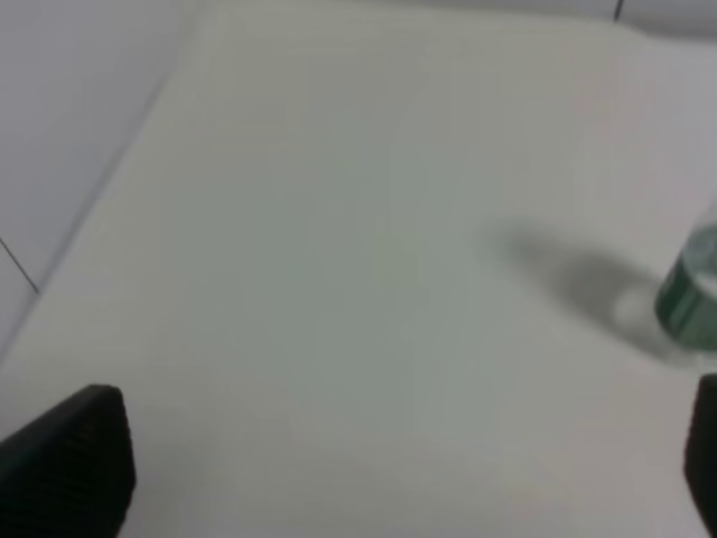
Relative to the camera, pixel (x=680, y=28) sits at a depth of 70.2 centimetres.
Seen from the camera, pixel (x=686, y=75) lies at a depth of 70.6 centimetres.
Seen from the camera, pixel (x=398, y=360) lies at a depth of 46.2 centimetres.
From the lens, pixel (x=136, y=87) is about 56.8 centimetres away.
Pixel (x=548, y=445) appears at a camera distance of 41.6 centimetres.
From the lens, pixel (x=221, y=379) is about 45.1 centimetres away.
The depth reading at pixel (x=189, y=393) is 44.2 centimetres.
